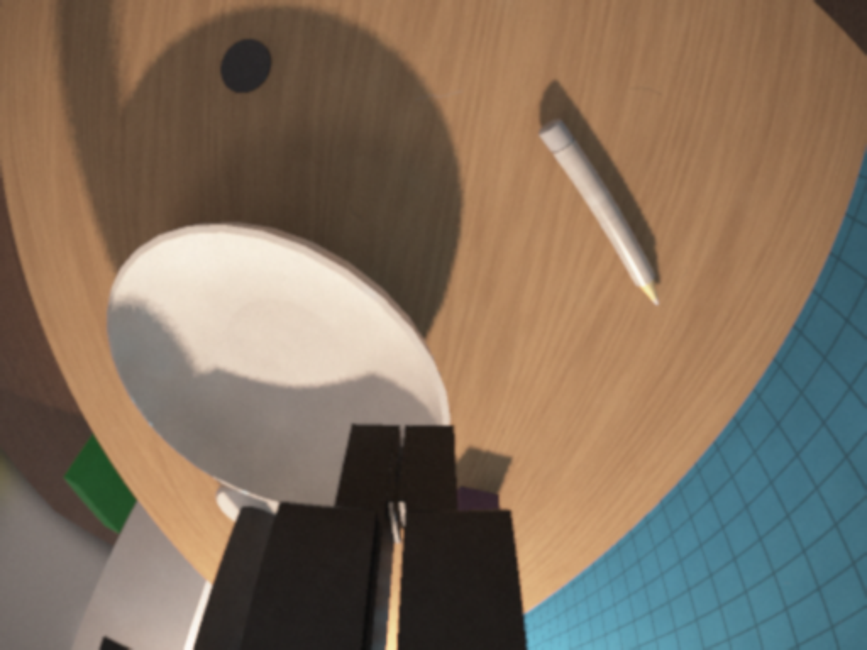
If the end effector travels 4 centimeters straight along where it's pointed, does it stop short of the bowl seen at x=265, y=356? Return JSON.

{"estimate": true}

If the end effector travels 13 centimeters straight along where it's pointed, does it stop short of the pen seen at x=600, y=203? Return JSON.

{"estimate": false}

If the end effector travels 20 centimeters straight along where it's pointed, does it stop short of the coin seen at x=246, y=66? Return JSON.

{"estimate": false}

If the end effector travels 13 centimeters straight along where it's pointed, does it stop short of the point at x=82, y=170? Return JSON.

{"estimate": false}

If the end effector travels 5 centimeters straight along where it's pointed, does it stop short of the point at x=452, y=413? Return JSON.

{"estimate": true}

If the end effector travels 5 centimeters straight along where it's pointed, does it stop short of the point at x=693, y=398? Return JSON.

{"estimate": true}

